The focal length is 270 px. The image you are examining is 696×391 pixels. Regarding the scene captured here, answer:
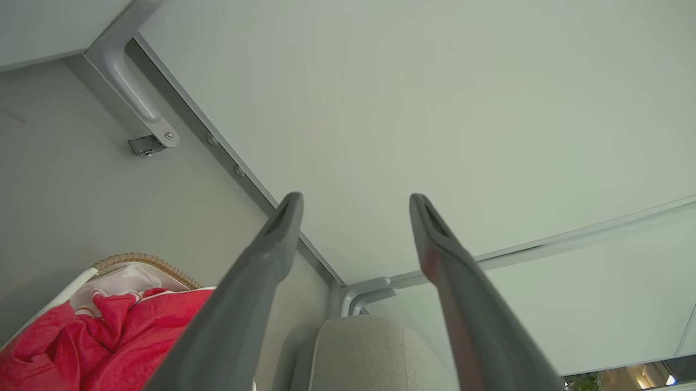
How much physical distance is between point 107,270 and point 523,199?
84.9 centimetres

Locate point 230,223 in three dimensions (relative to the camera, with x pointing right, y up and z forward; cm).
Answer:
(-31.4, -9.9, 69.3)

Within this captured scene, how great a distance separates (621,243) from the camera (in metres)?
0.747

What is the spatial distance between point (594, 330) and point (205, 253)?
4.831 ft

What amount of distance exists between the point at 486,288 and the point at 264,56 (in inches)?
23.41

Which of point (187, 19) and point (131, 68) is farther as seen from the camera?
point (131, 68)

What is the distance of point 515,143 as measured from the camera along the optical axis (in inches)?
23.53

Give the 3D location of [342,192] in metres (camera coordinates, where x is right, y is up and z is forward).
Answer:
(-0.018, -0.018, 0.727)

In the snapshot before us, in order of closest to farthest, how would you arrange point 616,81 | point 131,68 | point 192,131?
point 616,81 < point 131,68 < point 192,131

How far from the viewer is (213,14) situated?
50.0cm

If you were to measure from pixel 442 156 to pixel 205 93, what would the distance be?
22.55 inches

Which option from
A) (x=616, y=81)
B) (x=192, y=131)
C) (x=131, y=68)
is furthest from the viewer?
(x=192, y=131)

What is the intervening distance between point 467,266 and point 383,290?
3.158 feet

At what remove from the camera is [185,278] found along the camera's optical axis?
0.383 metres

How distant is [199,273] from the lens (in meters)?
0.565

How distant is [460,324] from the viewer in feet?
0.206

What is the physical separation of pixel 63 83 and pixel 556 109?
958 millimetres

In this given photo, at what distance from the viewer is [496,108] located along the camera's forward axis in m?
0.556

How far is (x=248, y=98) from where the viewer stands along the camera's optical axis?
1.948ft

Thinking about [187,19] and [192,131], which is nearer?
[187,19]

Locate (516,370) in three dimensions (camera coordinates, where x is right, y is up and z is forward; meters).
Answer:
(0.033, -0.036, 0.049)

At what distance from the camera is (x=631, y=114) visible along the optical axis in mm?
531
